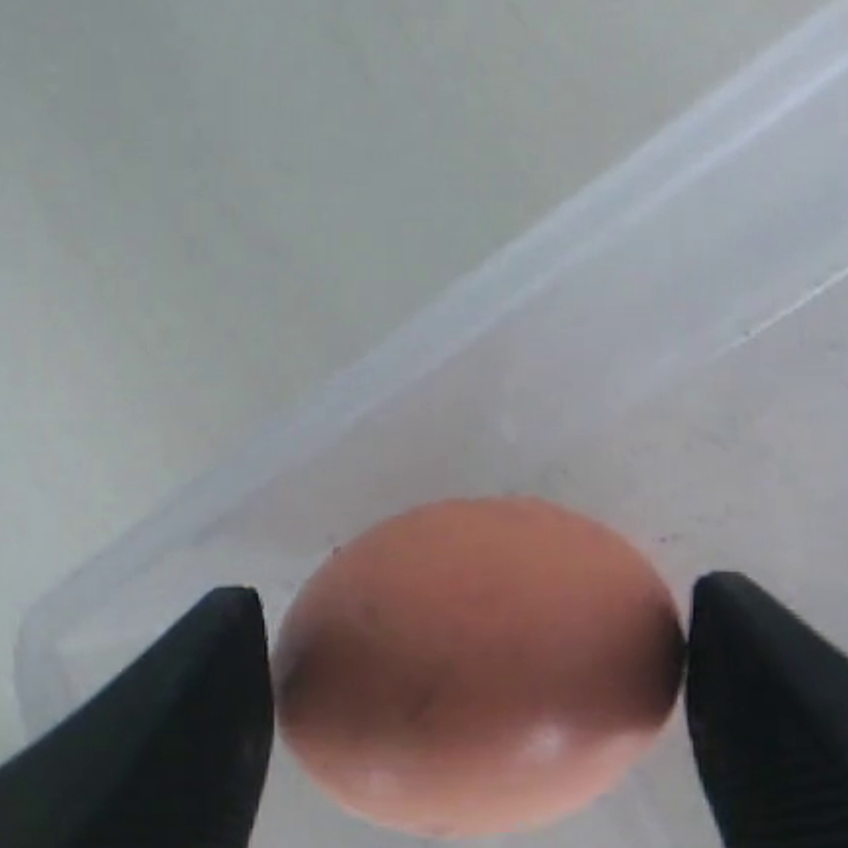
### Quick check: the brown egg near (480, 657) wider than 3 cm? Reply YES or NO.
YES

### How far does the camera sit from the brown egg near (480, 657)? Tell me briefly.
The z-distance from the camera to the brown egg near (480, 657) is 4.3 in.

